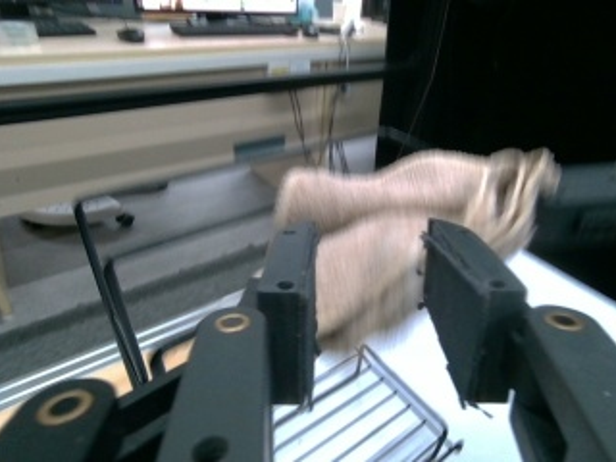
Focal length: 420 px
What's the depth to the surface at 153,83? Answer: Seen from the camera, the surface at 153,83 lies at a depth of 1.22m.
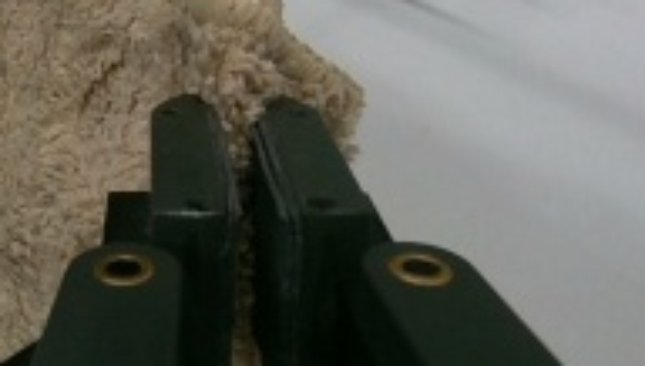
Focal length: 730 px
What's the depth to the surface at 347,243? Answer: Seen from the camera, the surface at 347,243 lies at a depth of 0.08m.
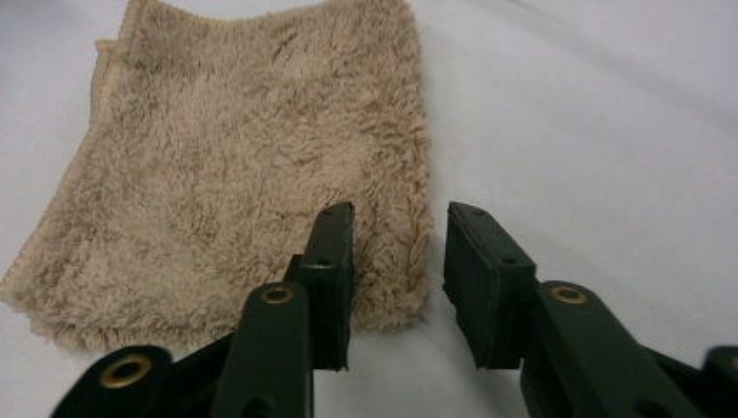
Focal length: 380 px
What's the depth to the surface at 362,185? Answer: Seen from the camera, the surface at 362,185 lies at a depth of 0.11m.
